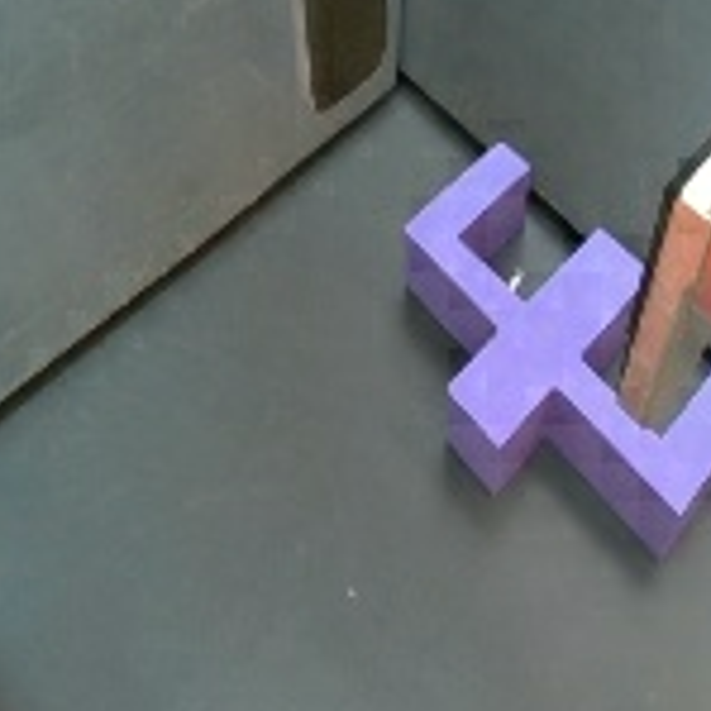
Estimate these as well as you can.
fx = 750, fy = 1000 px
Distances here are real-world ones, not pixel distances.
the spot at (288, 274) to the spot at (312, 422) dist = 7 centimeters
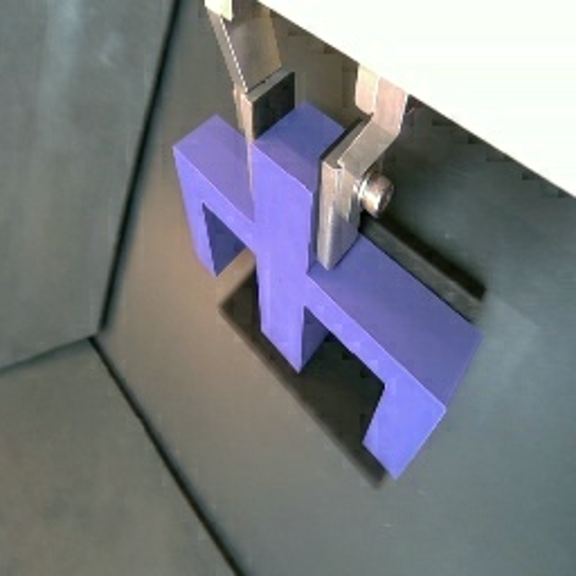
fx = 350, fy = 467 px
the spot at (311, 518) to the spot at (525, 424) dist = 14 centimeters
